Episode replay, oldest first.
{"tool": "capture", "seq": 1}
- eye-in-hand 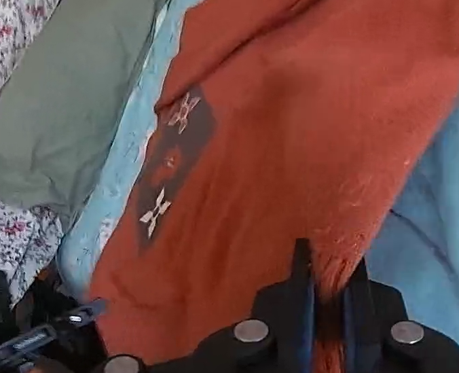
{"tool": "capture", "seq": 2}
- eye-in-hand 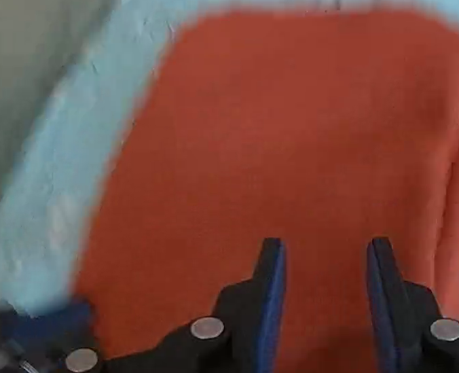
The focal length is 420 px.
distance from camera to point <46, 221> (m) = 0.416
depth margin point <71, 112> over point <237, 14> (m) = 0.231
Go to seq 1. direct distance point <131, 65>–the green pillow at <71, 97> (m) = 0.151
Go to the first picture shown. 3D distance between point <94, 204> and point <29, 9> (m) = 0.522
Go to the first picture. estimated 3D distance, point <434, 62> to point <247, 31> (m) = 0.301
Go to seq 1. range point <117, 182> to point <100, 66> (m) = 0.306
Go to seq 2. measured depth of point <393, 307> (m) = 0.087
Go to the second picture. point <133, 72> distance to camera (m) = 0.455
